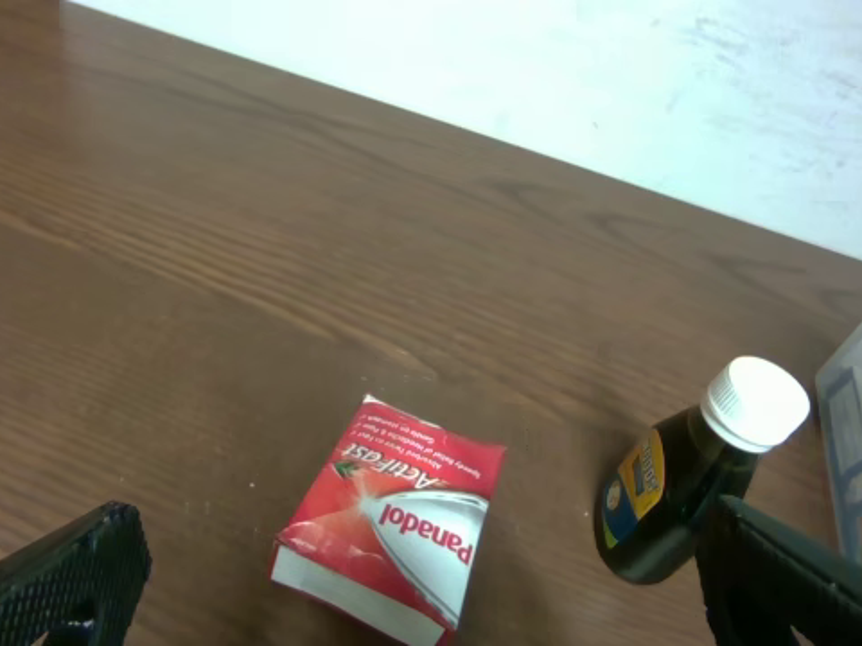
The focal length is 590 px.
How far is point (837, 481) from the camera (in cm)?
32.9
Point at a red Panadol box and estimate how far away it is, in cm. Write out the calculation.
Position in the image: (378, 539)
Edge pixels: (308, 490), (475, 553)
Size in pixels = √((475 - 308)² + (553 - 490)²) = 178 px
Actual size ≈ 6.8 cm
Depth = focal length · actual size / size in pixels = 590 · 6.8 / 178 = 22.5 cm
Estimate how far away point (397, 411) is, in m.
0.26
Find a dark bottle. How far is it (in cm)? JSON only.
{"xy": [688, 465], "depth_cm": 22.3}
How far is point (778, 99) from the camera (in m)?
0.51
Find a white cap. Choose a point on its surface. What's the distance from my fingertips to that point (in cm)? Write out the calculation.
Where the fingertips would meet: pixel (403, 530), depth ≈ 9.5 cm
White cap: pixel (756, 404), depth ≈ 20.3 cm
Ahead = object depth - fingertip depth = 20.3 - 9.5 = 10.8 cm
Right of the fingertips ≈ 12.2 cm
Down from the fingertips ≈ -0.6 cm
Straight-line distance = √(ahead² + right² + down²) = √(10.8² + 12.2² + (-0.6)²) = 16.3 cm
